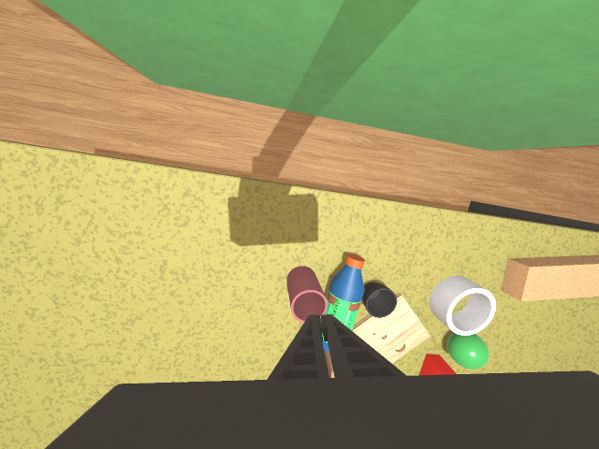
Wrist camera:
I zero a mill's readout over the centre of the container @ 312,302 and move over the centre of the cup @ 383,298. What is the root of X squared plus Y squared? 0.13 m
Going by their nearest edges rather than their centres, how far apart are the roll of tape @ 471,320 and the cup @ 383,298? 0.09 m
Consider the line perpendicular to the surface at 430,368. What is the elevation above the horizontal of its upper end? 0 deg
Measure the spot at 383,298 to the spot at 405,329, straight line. 0.09 m
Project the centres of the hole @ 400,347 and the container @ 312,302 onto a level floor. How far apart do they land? 0.24 m
